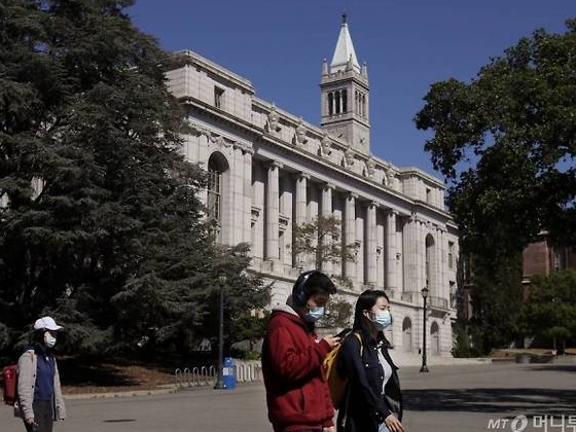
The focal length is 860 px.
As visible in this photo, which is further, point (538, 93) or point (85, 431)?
point (538, 93)

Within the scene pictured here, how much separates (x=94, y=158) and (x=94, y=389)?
322 inches

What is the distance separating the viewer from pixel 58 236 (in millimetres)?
28766

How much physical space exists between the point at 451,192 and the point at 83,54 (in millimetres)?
15553

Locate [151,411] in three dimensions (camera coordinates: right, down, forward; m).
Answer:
(-3.40, 4.89, 21.40)

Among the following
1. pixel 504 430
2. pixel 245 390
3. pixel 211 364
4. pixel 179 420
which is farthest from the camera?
pixel 211 364

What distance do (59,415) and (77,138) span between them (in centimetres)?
2230

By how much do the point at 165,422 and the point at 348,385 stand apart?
12.4 metres

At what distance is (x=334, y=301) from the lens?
5738 centimetres

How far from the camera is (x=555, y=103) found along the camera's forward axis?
2143 centimetres

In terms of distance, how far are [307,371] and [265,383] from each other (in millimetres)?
375

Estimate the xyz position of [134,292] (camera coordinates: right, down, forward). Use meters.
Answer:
(-5.56, 2.77, 30.99)

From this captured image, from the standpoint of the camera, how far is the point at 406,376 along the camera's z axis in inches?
1683

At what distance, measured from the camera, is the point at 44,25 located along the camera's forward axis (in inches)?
1288

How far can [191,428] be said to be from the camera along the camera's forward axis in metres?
16.7

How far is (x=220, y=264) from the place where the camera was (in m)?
39.1

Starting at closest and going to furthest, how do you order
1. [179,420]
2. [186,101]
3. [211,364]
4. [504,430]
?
[504,430] → [179,420] → [211,364] → [186,101]

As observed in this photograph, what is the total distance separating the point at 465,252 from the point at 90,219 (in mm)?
13198

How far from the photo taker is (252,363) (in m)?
41.5

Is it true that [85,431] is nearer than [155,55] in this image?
Yes

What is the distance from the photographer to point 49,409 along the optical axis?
949 cm

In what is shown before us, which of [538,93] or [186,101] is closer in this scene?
[538,93]

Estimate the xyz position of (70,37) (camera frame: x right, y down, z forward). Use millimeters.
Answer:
(-8456, -6936, 33304)
